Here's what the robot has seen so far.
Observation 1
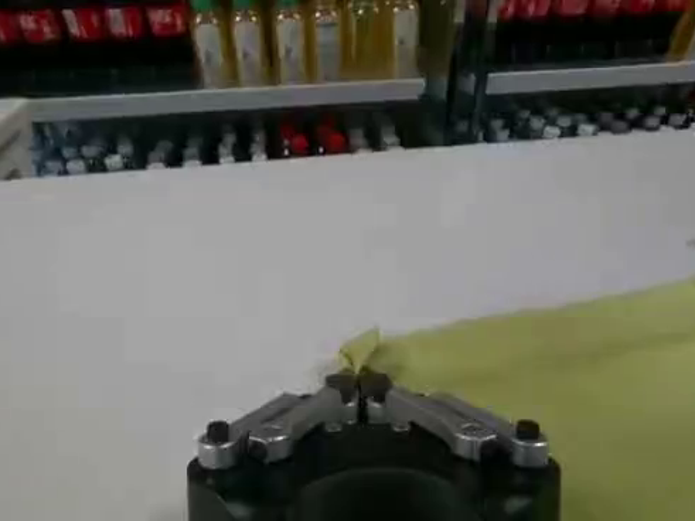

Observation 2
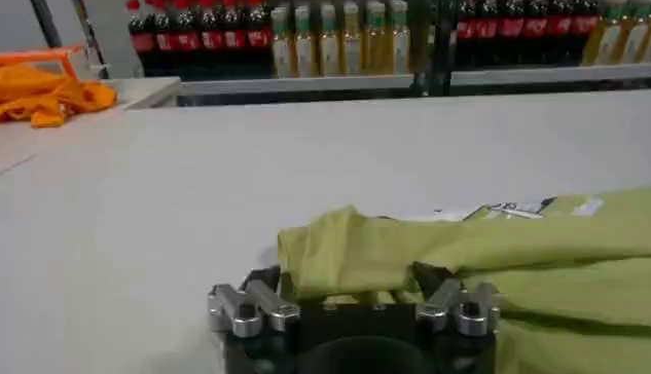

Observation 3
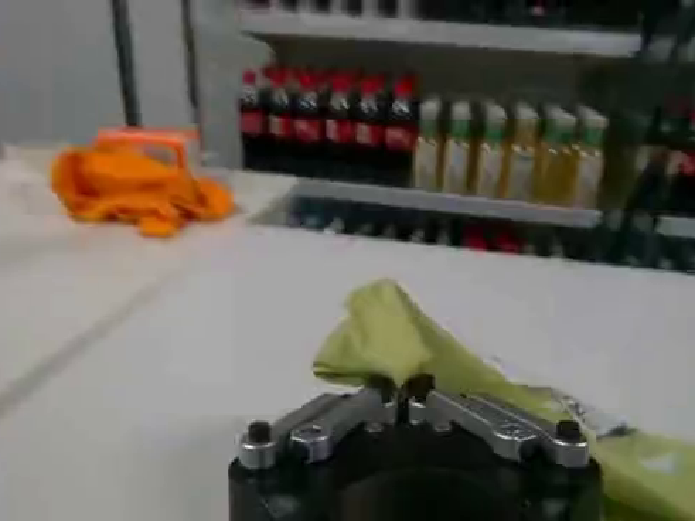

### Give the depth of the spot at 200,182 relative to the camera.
approx. 72.1 cm

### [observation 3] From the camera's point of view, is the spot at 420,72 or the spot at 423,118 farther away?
the spot at 420,72

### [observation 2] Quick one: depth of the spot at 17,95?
approx. 59.1 cm

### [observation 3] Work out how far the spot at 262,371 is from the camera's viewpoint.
approx. 35.5 cm

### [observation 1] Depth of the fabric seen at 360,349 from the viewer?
approx. 23.4 cm

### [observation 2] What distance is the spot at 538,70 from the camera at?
approx. 102.3 cm

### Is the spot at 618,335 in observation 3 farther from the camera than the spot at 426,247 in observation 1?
yes

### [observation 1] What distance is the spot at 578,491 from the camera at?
approx. 18.2 cm

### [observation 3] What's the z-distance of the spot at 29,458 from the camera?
approx. 27.2 cm

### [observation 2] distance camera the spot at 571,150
approx. 38.9 cm

